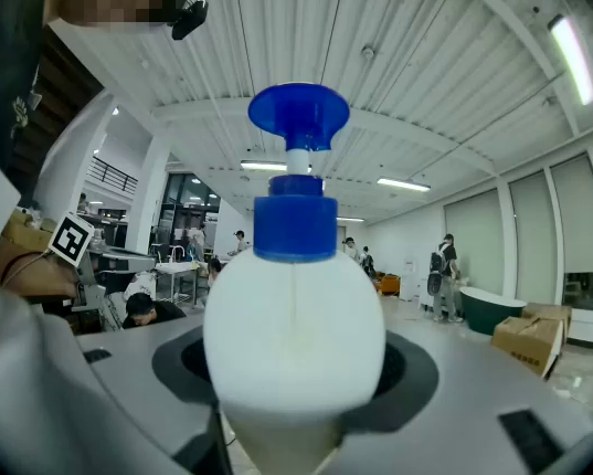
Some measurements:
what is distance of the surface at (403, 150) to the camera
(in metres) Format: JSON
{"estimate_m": 2.23}
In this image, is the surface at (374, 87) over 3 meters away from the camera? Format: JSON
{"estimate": false}
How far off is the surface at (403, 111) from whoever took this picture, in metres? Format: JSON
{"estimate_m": 1.49}
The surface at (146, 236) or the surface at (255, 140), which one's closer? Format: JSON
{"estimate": "surface at (146, 236)"}
